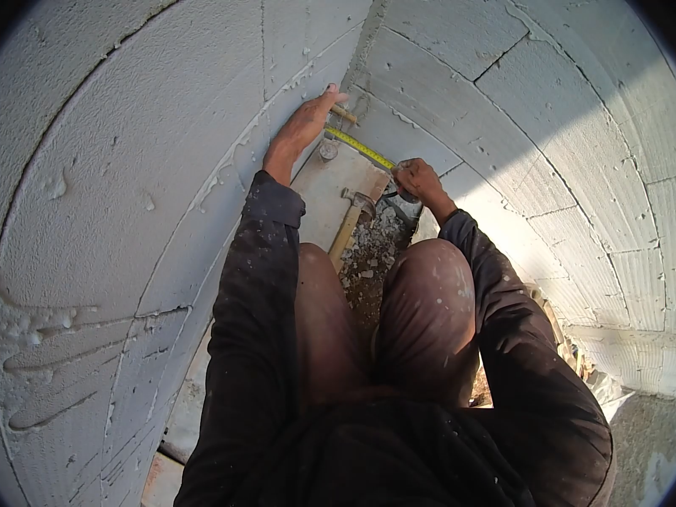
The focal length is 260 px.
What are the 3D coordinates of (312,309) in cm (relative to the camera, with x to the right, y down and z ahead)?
(-3.5, 7.7, 35.0)

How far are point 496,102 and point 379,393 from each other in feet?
1.870

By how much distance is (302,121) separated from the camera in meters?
0.342

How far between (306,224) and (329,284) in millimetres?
387

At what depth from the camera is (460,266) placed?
1.142ft

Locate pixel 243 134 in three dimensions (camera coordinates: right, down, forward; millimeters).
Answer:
(-111, -142, 271)

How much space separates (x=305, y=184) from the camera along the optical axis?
743mm

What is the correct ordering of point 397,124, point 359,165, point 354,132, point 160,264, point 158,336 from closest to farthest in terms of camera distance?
point 160,264 → point 158,336 → point 397,124 → point 354,132 → point 359,165

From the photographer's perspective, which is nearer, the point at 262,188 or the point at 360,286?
the point at 262,188

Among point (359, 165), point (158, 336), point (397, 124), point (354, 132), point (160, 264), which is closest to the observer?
point (160, 264)

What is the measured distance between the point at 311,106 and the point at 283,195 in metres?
0.150

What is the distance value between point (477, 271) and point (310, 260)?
10.10 inches

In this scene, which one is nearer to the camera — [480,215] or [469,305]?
[469,305]

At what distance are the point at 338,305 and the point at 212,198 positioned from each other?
229mm

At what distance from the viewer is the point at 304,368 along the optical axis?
32.9 cm

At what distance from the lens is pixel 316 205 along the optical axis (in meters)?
0.746

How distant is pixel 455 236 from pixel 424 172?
151 millimetres

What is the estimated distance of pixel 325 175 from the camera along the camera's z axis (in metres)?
0.762

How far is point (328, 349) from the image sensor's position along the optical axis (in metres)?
0.348

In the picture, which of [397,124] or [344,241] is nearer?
[397,124]

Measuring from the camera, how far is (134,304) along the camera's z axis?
0.683 feet

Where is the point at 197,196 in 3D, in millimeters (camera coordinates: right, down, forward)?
(-154, -65, 252)

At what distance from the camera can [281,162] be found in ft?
1.108
